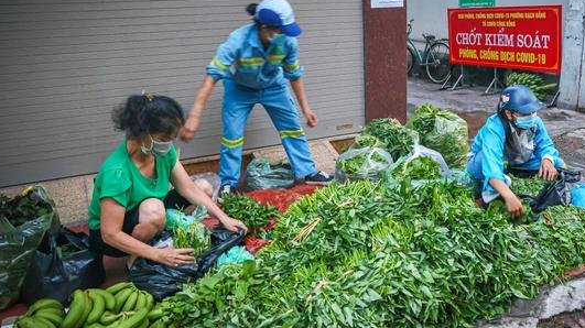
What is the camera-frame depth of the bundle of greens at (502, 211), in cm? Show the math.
Edge pixels: (483, 208), (539, 214)
Real span across the line of sight ~ 38.5 cm
Apparent span = sqrt((539 - 483)**2 + (214 - 208)**2) = 56 px
Focal length ~ 520 px
Distance = focal length * real span / apparent span = 520 * 38.5 / 56 = 357.5 cm
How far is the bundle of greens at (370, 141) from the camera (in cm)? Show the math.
Edge pixels: (351, 145), (385, 144)
Real span across the line of sight ~ 30.8 cm
Apparent span = sqrt((385 - 351)**2 + (145 - 144)**2) = 34 px
Distance = focal length * real span / apparent span = 520 * 30.8 / 34 = 471.1 cm
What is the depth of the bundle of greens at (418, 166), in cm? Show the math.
Edge pixels: (389, 171), (440, 169)
Real span across the line of sight ~ 40.2 cm
Apparent span = sqrt((440 - 389)**2 + (171 - 169)**2) = 51 px
Distance = focal length * real span / apparent span = 520 * 40.2 / 51 = 409.9 cm
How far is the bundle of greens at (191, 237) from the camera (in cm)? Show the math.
Edge pixels: (173, 239), (210, 239)
Real span across the line of sight ~ 22.7 cm
Apparent span = 210 - 173 = 37 px
Distance = focal length * real span / apparent span = 520 * 22.7 / 37 = 319.0 cm
